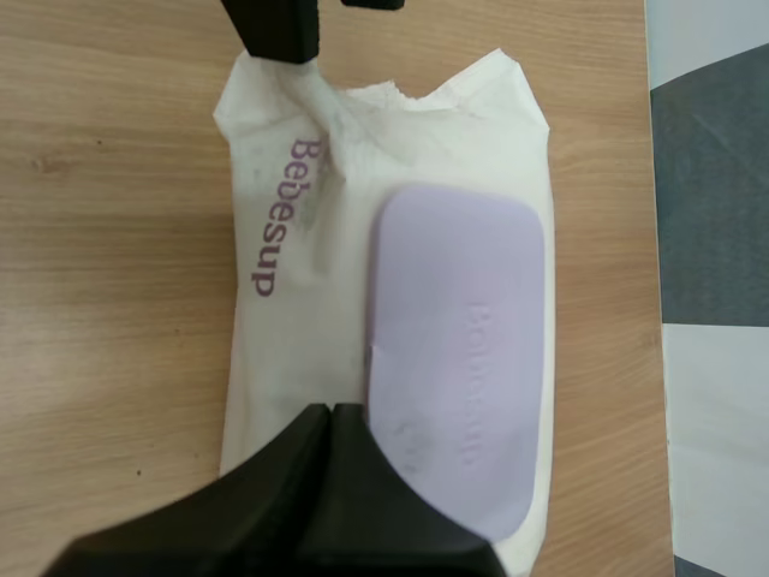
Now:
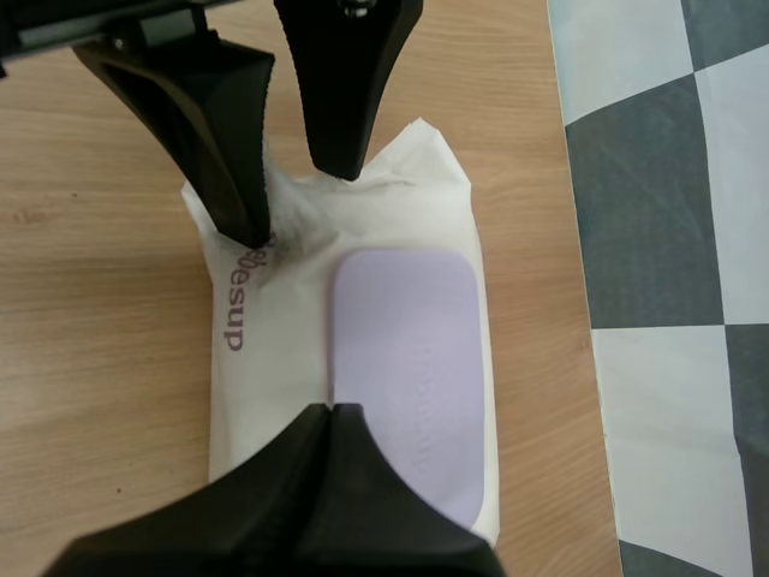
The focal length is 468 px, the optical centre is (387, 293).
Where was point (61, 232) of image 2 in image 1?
[83, 184]
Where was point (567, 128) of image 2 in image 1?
[653, 92]
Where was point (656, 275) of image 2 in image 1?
[750, 267]
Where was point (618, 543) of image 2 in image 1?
[673, 560]
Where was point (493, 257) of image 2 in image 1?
[559, 237]
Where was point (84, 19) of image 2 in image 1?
moved
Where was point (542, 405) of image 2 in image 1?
[602, 405]
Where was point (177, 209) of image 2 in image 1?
[212, 163]
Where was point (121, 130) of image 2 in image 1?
[153, 70]
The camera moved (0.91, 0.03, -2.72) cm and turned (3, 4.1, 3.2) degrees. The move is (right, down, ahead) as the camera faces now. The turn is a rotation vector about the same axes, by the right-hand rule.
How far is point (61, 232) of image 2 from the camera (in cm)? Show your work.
Same point in image 1: (83, 184)
Lens distortion: small
With the camera's turn undone = (83, 184) rotated by (-3, -4.1, -3.2) degrees = (31, 223)
Disparity in x = 31 − 61 = -30 px
Pixels from centre = 31 − 387 = -356 px
Depth = (focal length × move right − pixels from centre × move ahead) ÷ disparity = (468 × 0.91 − (-356) × (-2.72)) ÷ (-30) = (425.88 − 968.32) ÷ (-30) = -542.44 ÷ (-30) = 18.1 cm
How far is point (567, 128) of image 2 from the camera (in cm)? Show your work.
Same point in image 1: (653, 92)
Lens distortion: small
With the camera's turn undone = (653, 92) rotated by (-3, -4.1, -3.2) degrees = (595, 114)
Disparity in x = 595 − 567 = 28 px
Pixels from centre = 595 − 387 = 208 px
Depth = (focal length × move right − pixels from centre × move ahead) ÷ disparity = (468 × 0.91 − 208 × (-2.72)) ÷ 28 = (425.88 − (-565.76)) ÷ 28 = 991.64 ÷ 28 = 35.4 cm
